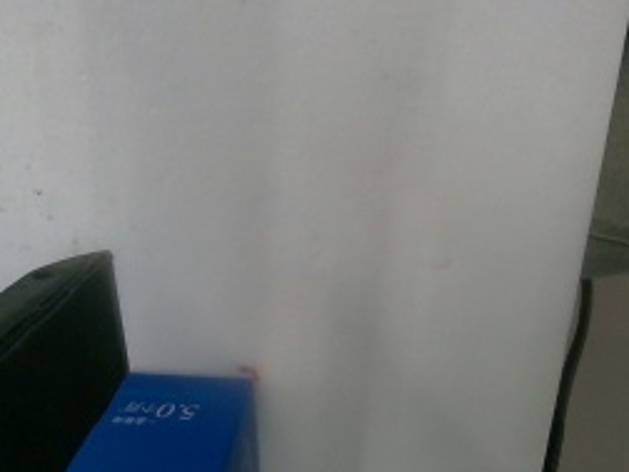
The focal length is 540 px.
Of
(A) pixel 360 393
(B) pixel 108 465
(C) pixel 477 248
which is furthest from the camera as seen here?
(A) pixel 360 393

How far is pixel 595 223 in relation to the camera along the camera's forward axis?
1.072 feet

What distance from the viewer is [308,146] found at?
0.22m

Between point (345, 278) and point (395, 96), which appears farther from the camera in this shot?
point (345, 278)

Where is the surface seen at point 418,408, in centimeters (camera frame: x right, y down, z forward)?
(4.9, 8.2, 25.4)

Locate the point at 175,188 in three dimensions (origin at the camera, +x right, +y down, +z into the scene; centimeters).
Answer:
(-5.7, -2.0, 22.9)

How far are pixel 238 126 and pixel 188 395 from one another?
11.9cm

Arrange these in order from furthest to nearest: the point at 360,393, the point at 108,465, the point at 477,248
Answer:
the point at 360,393 > the point at 477,248 > the point at 108,465

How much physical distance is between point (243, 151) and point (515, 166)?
4.33 inches

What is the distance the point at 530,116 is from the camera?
0.21m

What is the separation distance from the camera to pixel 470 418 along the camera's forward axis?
254 mm

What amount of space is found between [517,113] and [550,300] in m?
0.08

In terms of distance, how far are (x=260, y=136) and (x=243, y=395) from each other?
0.11 meters

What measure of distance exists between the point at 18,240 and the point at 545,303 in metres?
0.23

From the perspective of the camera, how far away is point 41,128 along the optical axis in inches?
8.85

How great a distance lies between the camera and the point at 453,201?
0.729 feet

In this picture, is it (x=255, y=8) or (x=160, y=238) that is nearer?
(x=255, y=8)

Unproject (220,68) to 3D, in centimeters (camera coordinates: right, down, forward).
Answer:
(-3.6, -6.4, 21.3)

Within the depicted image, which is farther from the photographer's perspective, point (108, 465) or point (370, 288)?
point (370, 288)

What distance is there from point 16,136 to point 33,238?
1.74 inches

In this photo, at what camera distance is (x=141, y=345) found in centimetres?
25.3

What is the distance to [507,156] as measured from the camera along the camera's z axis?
21.5cm

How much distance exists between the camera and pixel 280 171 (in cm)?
22.4
